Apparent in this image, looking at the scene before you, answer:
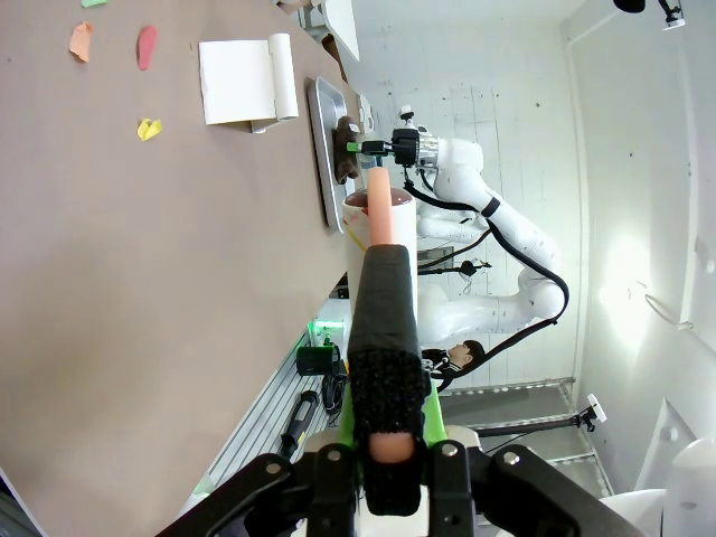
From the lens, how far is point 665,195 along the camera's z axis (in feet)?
6.739

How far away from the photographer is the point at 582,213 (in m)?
3.562

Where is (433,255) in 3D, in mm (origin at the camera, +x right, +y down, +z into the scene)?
(559, -140, 2972)

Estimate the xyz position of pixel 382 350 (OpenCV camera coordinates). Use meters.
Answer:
(0.006, 0.020, 0.105)

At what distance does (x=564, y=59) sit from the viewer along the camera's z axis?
3.227 meters

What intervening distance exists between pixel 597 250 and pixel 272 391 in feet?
11.311

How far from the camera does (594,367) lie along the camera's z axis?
343.7 cm

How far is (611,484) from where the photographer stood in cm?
271.0

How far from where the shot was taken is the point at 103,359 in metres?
0.253

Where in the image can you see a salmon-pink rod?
(379, 201)

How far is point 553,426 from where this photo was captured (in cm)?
75.3

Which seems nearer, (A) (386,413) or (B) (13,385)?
(A) (386,413)

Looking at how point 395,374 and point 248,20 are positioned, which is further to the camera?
point 248,20

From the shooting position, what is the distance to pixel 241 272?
0.488m

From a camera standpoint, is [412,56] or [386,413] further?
[412,56]

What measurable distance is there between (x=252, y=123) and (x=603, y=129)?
3341 millimetres

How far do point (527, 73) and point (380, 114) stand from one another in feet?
4.995

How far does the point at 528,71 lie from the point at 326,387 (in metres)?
3.626
